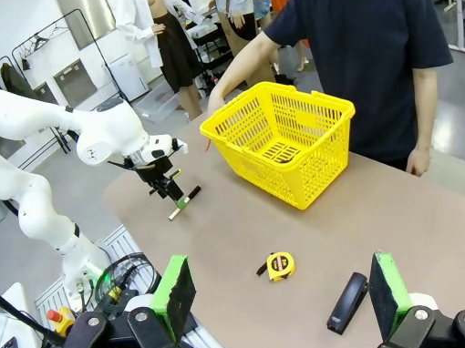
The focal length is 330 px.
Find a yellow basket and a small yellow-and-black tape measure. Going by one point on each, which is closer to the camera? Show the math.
Yellow basket: at (281, 141), depth ≈ 103.1 cm
Small yellow-and-black tape measure: at (278, 266), depth ≈ 68.4 cm
Compare the depths: 68.4 < 103.1
Closer: small yellow-and-black tape measure
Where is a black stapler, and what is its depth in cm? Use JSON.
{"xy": [348, 301], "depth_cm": 55.3}
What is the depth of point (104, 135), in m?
0.706
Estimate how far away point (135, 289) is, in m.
0.918
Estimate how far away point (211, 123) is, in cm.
88.6
